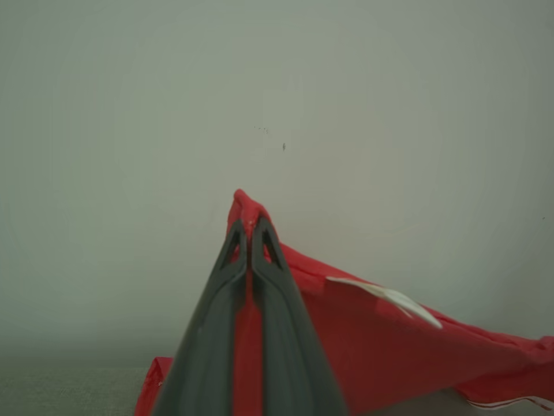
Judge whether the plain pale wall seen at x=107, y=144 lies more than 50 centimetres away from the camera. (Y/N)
N
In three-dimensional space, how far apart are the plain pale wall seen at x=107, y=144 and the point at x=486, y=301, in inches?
29.2 inches
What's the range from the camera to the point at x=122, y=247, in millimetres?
331 millimetres
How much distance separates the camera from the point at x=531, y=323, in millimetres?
714 millimetres
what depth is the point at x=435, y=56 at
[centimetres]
39.8 centimetres
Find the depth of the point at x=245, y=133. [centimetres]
34.0 centimetres
